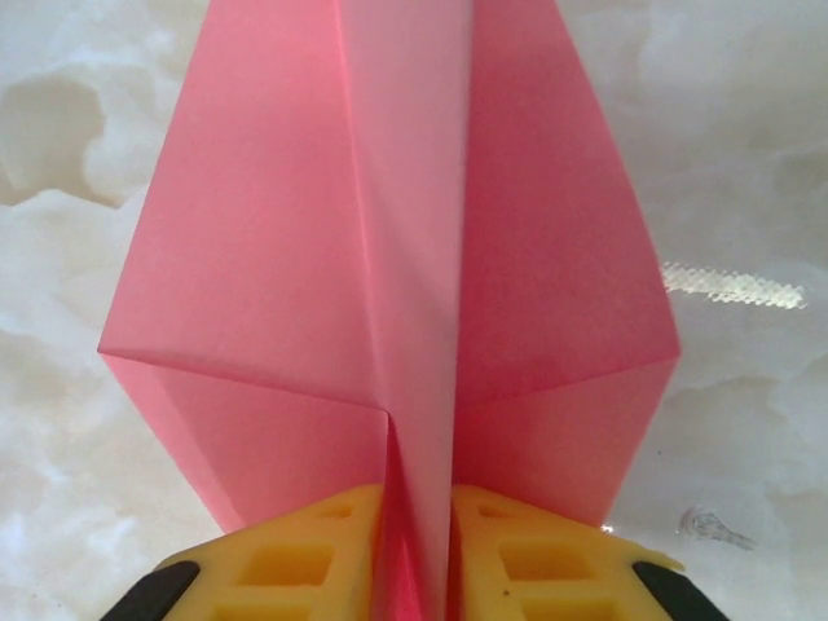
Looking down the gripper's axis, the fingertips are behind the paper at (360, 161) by 3 cm.
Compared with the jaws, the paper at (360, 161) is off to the left.
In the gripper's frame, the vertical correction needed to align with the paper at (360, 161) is 6 cm up.
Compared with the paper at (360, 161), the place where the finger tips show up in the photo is lower.
